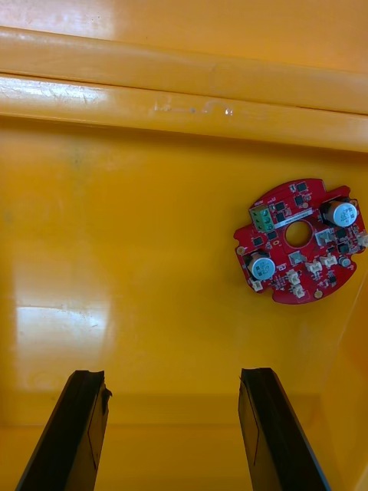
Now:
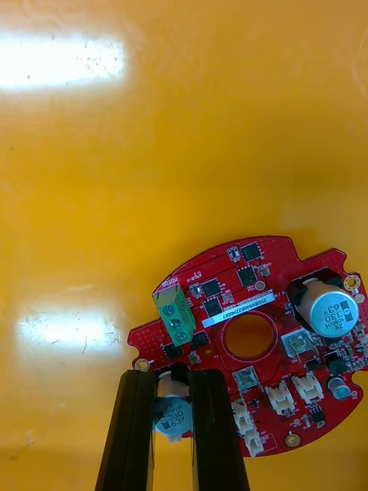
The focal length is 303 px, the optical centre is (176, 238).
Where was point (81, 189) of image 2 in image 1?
[124, 245]
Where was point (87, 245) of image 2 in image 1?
[122, 273]
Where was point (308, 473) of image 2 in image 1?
[235, 408]
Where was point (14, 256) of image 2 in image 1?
[80, 277]
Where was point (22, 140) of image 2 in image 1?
[96, 219]
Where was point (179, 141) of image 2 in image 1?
[177, 226]
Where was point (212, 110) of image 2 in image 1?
[195, 213]
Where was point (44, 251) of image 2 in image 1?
[98, 275]
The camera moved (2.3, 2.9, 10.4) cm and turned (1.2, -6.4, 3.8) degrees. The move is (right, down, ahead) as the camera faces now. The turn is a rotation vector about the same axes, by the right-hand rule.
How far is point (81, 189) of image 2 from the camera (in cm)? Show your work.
Same point in image 1: (124, 245)
Lens distortion: small
Corrected for the turn = (124, 245) rotated by (-1.2, 6.4, -3.8) degrees = (159, 254)
Disparity in x = 159 − 81 = 78 px
Pixels from centre = 159 − 176 = -17 px
Depth = (focal length × move right − pixels from centre × move ahead) / disparity = (303 × 2.3 − (-17) × 10.4) / 78 = (696.9 − (-176.8)) / 78 = 873.7 / 78 = 11.2 cm
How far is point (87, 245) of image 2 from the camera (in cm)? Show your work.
Same point in image 1: (122, 273)
Lens distortion: small
Corrected for the turn = (122, 273) rotated by (-1.2, 6.4, -3.8) degrees = (159, 281)
Disparity in x = 159 − 87 = 72 px
Pixels from centre = 159 − 176 = -17 px
Depth = (focal length × move right − pixels from centre × move ahead) / disparity = (303 × 2.3 − (-17) × 10.4) / 72 = (696.9 − (-176.8)) / 72 = 873.7 / 72 = 12.1 cm
